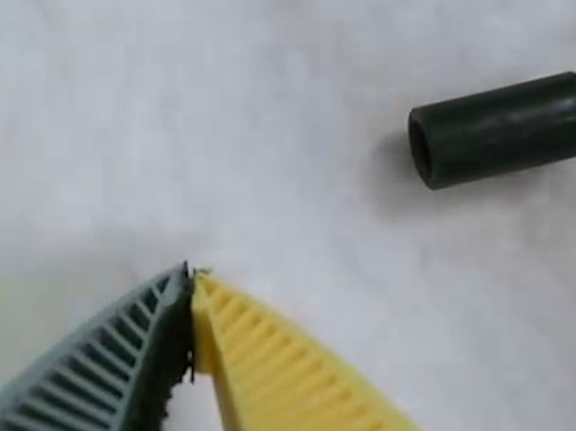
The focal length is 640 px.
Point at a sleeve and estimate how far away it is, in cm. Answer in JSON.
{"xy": [503, 131], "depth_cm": 13.1}
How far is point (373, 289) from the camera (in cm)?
14.0
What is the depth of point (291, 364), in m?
0.10
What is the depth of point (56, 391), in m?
0.09
